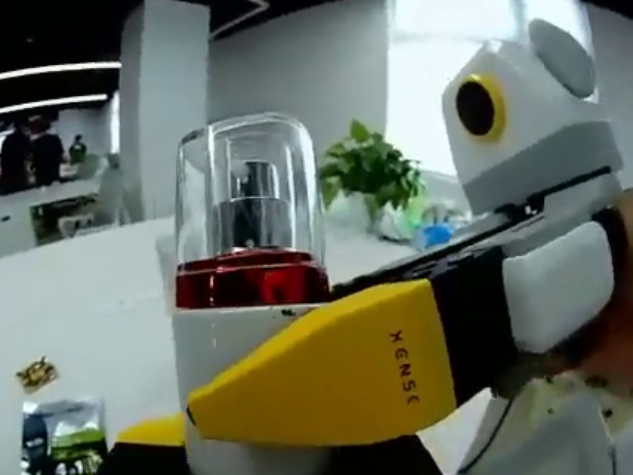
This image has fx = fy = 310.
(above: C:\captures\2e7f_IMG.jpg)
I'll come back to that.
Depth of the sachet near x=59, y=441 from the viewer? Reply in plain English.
The sachet near x=59, y=441 sits about 20 cm away.
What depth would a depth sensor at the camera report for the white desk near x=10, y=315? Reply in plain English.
Close to 38 cm.
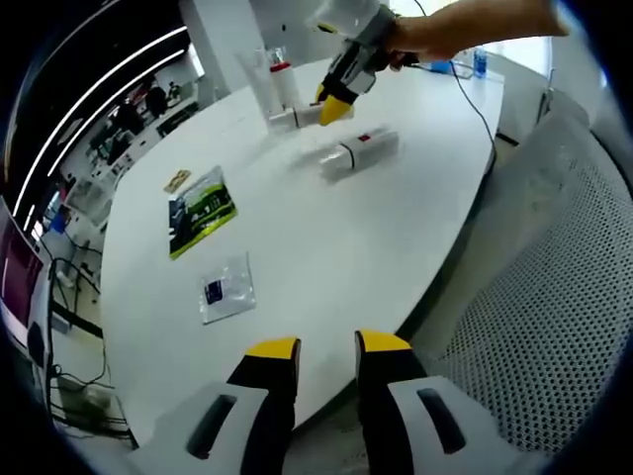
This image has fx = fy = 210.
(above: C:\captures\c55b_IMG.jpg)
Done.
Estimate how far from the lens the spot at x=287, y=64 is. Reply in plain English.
It's about 29 cm away.
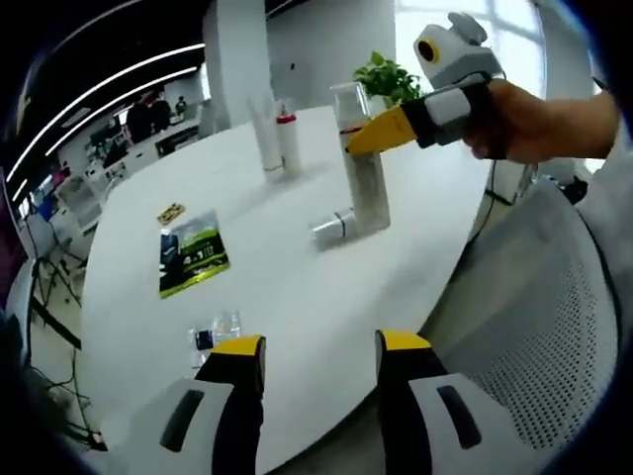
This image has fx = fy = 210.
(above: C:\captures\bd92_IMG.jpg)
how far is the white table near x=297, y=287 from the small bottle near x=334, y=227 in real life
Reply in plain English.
Approximately 9 cm.
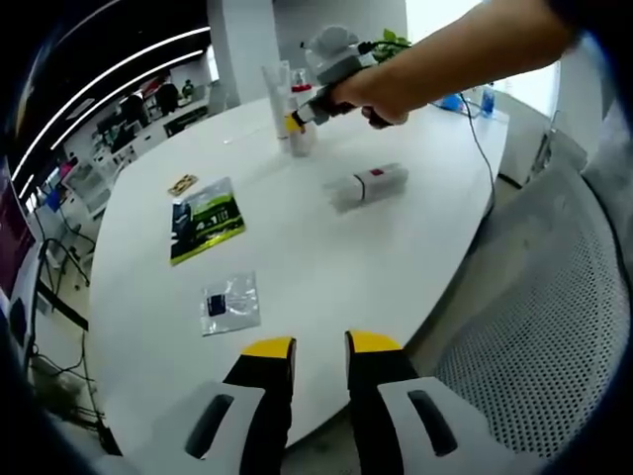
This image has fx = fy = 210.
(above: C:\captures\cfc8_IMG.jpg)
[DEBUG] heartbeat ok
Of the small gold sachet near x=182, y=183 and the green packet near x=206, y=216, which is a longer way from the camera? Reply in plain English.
The farther one is the small gold sachet.
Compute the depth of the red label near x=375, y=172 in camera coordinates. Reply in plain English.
Its depth is about 26 cm.
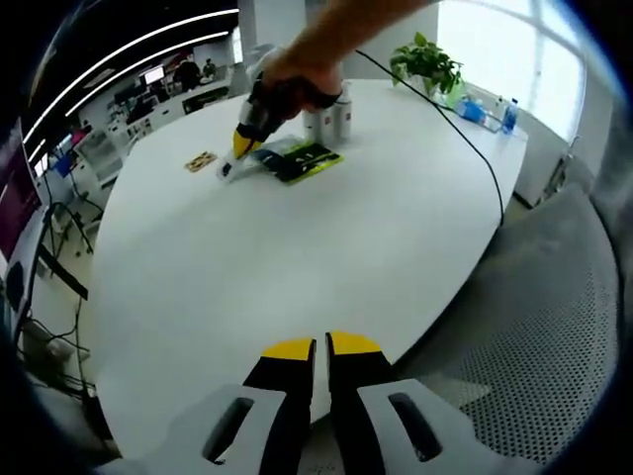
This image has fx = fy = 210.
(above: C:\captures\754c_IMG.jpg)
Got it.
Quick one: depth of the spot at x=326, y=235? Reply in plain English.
The depth is 23 cm.
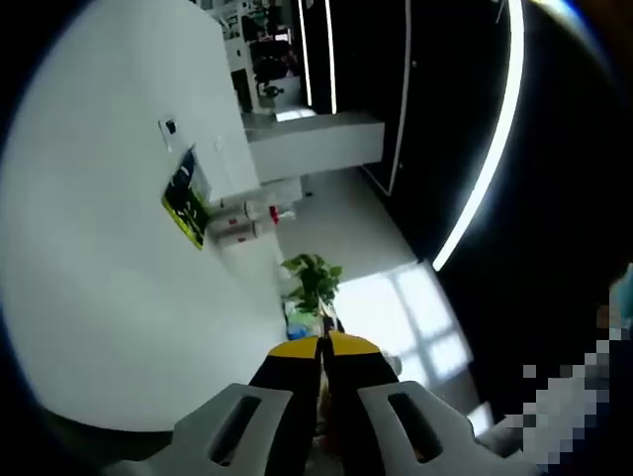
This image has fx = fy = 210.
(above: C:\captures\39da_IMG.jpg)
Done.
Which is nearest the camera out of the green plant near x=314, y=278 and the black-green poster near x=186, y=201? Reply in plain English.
Should be the black-green poster.
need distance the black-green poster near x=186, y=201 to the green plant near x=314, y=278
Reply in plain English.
It's about 91 cm.
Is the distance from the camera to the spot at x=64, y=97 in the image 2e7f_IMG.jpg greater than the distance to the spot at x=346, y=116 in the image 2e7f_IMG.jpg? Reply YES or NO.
YES
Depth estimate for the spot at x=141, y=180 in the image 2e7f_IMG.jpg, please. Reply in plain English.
About 241 cm.
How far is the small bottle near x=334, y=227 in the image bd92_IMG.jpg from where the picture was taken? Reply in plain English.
It's about 27 cm away.
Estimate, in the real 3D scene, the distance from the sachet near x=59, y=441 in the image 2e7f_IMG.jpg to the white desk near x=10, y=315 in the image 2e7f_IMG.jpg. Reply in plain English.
38 cm or so.
